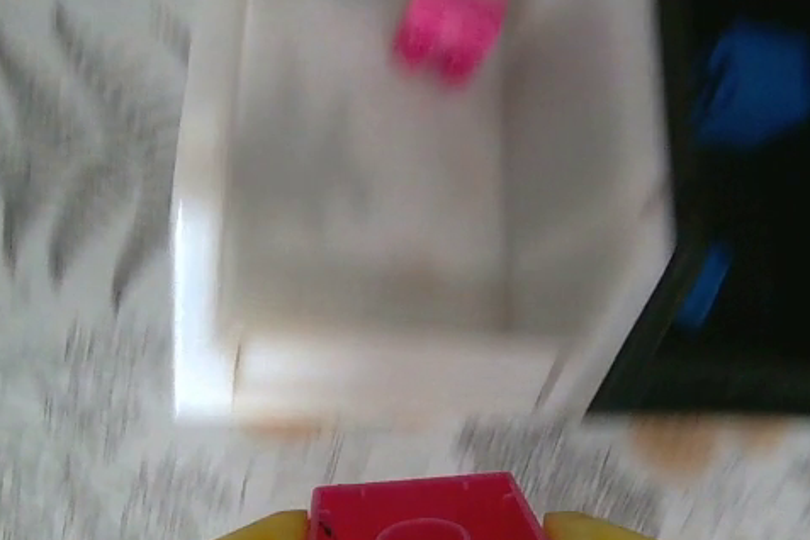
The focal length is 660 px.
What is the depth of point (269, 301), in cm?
21.3
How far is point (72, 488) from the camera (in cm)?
18.8
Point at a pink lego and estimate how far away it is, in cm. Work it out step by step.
Location: (447, 34)
Edges: (406, 8), (493, 43)
Span in the image = √((493 − 406)² + (43 − 8)²) = 94 px
True span ≈ 3.3 cm
Depth = focal length × true span ÷ span in the image = 660 × 3.3 ÷ 94 = 23.2 cm
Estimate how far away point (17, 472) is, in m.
0.18
